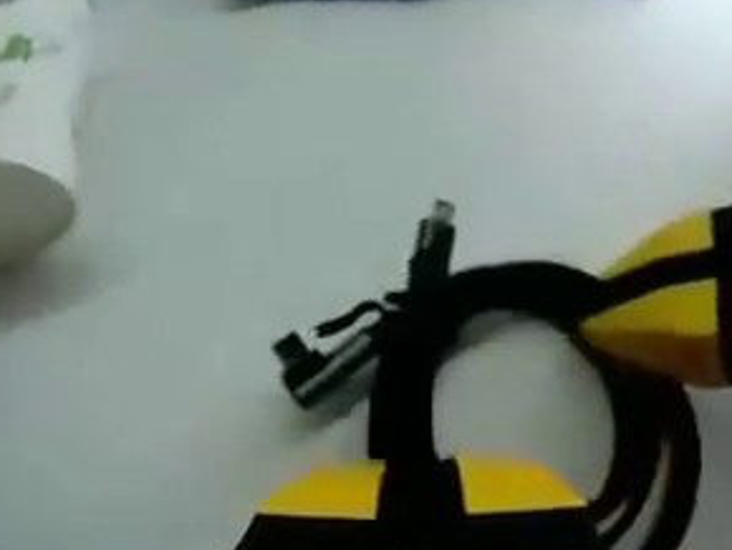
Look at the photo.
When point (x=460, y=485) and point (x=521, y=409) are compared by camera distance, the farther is point (x=521, y=409).
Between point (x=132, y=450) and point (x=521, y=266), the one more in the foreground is point (x=132, y=450).
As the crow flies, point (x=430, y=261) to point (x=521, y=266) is 37 millimetres.
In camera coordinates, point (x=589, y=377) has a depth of 165 millimetres.
